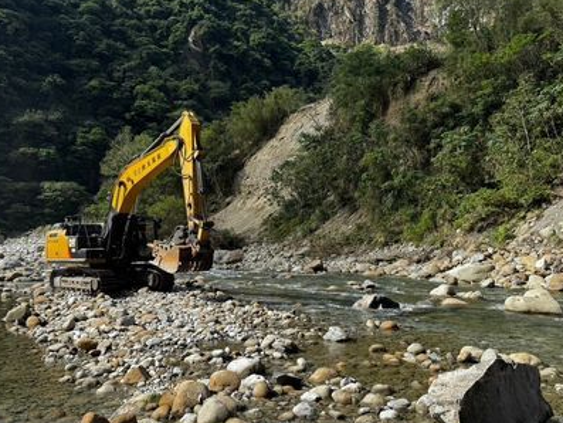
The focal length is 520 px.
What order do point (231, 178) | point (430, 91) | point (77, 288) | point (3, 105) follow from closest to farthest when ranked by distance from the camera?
1. point (77, 288)
2. point (430, 91)
3. point (231, 178)
4. point (3, 105)

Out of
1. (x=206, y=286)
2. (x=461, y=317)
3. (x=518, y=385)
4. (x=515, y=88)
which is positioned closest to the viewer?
(x=518, y=385)

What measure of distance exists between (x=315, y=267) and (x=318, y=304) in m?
9.57

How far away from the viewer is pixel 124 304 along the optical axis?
12.0m

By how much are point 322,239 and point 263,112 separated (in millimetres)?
20820

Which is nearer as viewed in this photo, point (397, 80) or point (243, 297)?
point (243, 297)

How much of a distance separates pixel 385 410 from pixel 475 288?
11589 mm

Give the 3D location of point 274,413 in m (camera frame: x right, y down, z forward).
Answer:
(-0.08, 2.22, 5.75)

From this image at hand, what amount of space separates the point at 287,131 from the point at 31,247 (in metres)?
22.0

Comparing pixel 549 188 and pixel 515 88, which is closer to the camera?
pixel 549 188

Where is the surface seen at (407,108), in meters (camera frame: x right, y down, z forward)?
(7.24, -5.91, 30.25)

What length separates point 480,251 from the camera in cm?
2039

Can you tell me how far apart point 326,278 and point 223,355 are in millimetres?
12479

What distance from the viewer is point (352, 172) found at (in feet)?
101

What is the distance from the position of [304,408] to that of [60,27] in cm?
8104

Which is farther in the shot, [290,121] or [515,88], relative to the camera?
[290,121]

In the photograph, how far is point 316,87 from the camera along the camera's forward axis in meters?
76.5

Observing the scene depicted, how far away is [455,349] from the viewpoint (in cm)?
856

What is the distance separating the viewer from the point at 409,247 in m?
24.1

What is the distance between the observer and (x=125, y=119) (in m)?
69.0

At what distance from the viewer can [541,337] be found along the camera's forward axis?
9.52 metres

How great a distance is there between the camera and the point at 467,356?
25.6ft

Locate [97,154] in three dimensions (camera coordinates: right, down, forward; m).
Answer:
(-22.77, -7.08, 64.18)
